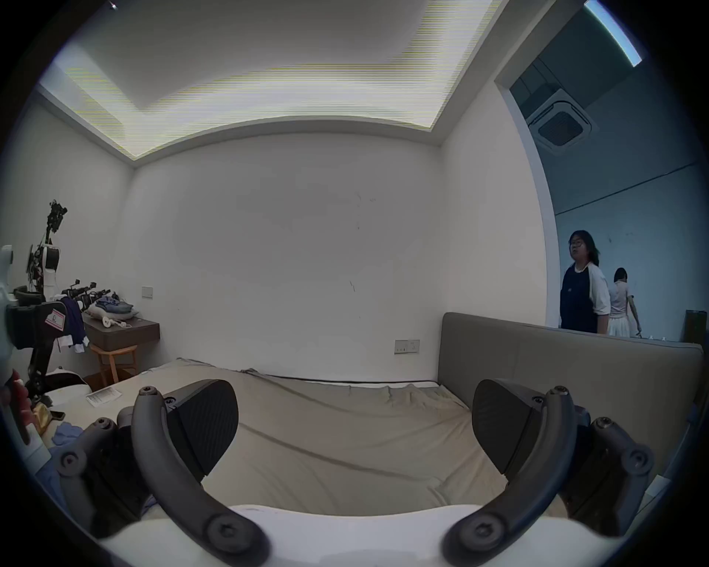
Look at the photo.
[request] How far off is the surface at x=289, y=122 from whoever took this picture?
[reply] Approximately 50.5 inches.
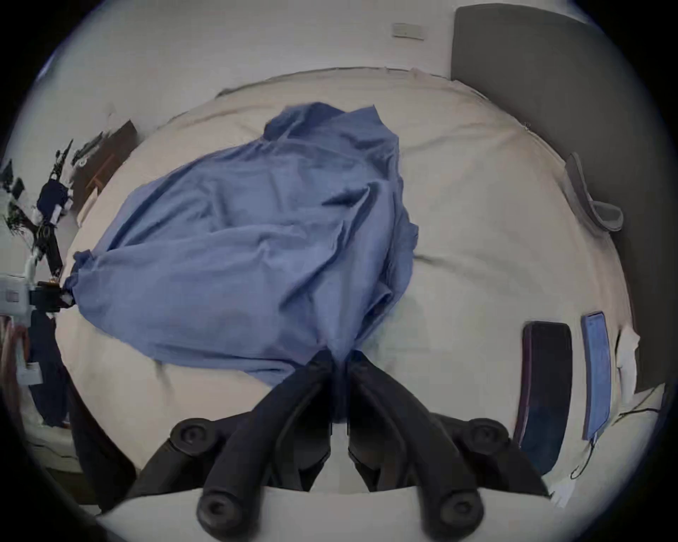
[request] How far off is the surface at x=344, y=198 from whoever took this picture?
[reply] Approximately 7.0 inches.
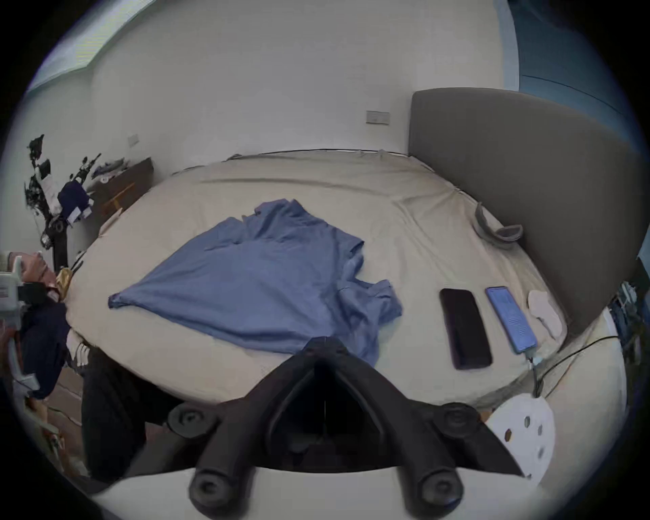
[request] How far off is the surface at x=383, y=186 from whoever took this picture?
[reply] Approximately 27.4 inches.
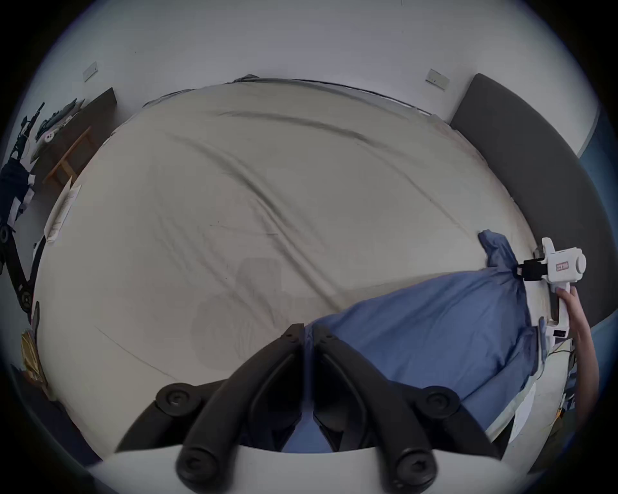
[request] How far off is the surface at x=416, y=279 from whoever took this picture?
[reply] Approximately 9.7 inches.
